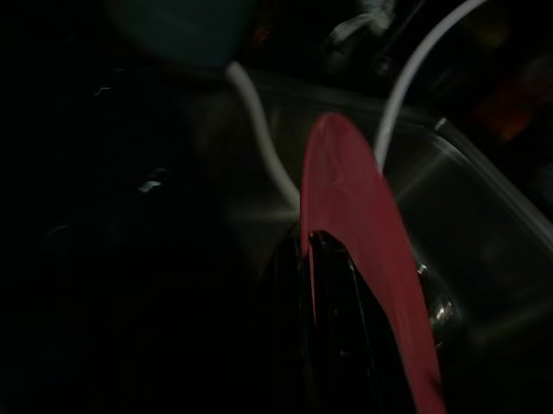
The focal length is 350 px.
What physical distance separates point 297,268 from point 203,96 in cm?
26.6

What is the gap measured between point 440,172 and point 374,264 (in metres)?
0.41

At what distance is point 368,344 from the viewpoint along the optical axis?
68 millimetres

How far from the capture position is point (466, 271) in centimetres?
56.2

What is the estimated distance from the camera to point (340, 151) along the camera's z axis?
0.19 meters

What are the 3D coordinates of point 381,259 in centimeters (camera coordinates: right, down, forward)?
(6.4, 3.4, 22.2)

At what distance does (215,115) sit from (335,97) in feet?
0.57

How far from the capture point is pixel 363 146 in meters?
0.20

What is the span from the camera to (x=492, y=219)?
53.7cm

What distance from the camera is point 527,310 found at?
50.6 cm

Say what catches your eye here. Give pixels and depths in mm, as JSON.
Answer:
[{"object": "plate", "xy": [363, 224], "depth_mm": 213}]

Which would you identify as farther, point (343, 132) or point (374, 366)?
point (343, 132)

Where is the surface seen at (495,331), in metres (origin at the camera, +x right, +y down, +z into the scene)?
(0.331, 0.193, 0.535)

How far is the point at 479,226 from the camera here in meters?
0.55

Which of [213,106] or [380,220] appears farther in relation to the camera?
[213,106]

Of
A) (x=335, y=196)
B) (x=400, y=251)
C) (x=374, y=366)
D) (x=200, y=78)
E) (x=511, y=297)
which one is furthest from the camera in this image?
(x=511, y=297)

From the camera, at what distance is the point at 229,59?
1.036ft

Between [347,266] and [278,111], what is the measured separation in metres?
0.33
